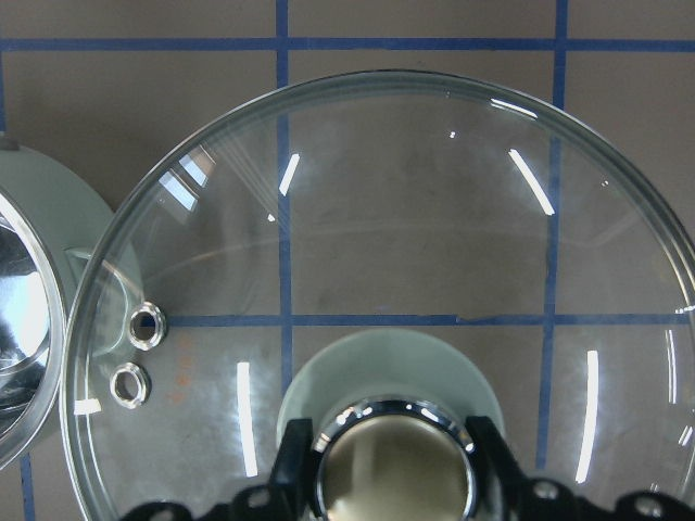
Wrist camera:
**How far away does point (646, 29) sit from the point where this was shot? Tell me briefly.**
42.6 cm, roughly.

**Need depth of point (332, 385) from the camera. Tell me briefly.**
It's about 16.8 cm away.

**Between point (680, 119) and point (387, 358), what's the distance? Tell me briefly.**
Approximately 41.0 cm.

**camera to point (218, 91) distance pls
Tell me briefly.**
Point (218, 91) sits about 42.6 cm away.

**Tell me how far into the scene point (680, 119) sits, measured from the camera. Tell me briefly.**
Looks like 43.5 cm.

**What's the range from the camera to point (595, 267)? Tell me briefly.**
Maybe 42.4 cm.

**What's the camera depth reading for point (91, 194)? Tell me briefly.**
Looks like 39.6 cm.

